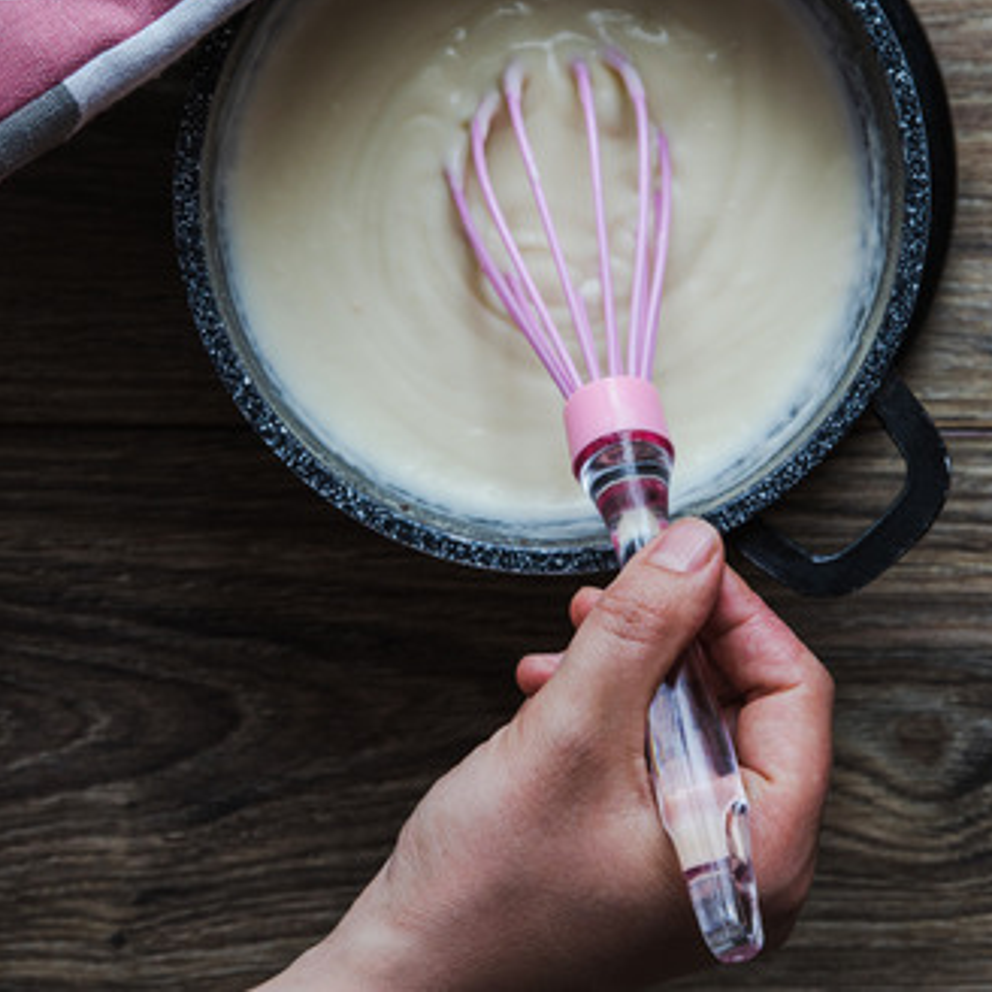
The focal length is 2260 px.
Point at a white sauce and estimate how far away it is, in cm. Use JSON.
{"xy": [397, 231], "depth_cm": 65.2}
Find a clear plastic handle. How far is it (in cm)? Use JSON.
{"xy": [688, 724], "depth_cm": 56.4}
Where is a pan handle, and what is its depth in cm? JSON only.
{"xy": [878, 533], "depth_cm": 58.7}
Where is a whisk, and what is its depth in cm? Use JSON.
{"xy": [621, 446], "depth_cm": 58.5}
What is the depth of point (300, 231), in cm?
65.2
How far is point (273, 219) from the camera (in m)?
0.65
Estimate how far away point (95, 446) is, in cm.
67.9
